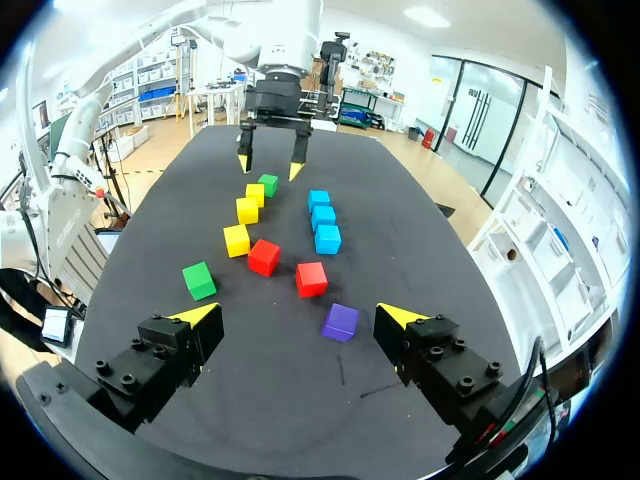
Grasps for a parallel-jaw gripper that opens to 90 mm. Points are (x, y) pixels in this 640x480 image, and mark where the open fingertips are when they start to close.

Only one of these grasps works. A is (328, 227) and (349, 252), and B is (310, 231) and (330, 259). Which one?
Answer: B

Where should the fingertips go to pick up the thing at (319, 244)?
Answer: [[307, 242], [342, 244]]

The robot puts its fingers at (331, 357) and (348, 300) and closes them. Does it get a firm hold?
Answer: Yes

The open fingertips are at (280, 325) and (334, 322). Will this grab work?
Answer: No

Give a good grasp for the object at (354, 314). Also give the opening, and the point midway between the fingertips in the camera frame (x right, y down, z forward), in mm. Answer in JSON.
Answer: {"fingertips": [[315, 319], [359, 332]], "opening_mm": 52, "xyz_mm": [35, 104, 219]}

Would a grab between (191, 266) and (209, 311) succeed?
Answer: Yes

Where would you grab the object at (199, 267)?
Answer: [[183, 293], [220, 278]]

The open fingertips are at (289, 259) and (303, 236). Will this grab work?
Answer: No

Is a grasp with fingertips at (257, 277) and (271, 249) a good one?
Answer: Yes

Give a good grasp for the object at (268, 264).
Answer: [[237, 265], [289, 258]]

